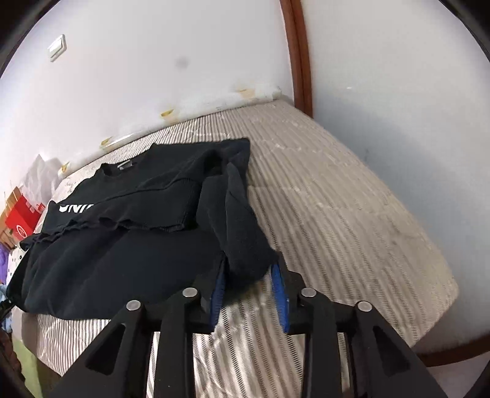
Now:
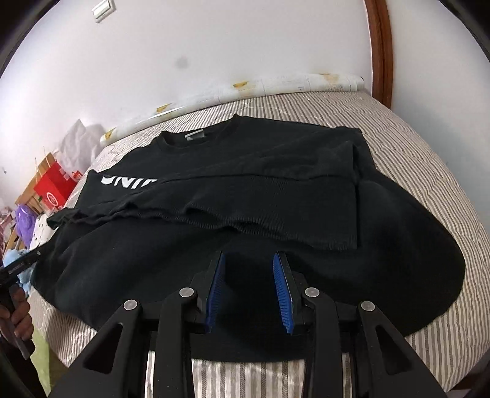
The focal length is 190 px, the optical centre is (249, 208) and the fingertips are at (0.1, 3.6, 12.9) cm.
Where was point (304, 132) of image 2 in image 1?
[199, 150]
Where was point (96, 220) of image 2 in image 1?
[54, 236]
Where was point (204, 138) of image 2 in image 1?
[131, 166]
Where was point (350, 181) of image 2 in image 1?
[197, 183]
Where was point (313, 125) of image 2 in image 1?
[213, 142]
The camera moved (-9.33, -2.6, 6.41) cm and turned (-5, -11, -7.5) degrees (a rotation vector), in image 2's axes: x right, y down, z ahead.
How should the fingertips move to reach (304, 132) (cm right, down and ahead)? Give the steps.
Same point in image 1: (199, 150)
Lens distortion: too large to triangulate
Estimated depth ≈ 26.9 cm
Right of the camera ≈ 8.6 cm
Down from the camera ≈ -11.8 cm
Offset = (right, down, depth) − fingertips = (8.6, -11.8, 26.9) − (0.1, 3.6, 12.9) = (8.5, -15.4, 14.0) cm
Between the fingers? no
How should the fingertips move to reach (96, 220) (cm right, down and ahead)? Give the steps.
Same point in image 1: (54, 236)
Lens distortion: too large to triangulate
Estimated depth ≈ 18.4 cm
Right of the camera ≈ -19.6 cm
Down from the camera ≈ 1.5 cm
Offset = (right, down, depth) − fingertips = (-19.6, 1.5, 18.4) − (0.1, 3.6, 12.9) = (-19.7, -2.1, 5.5) cm
Between the fingers? no
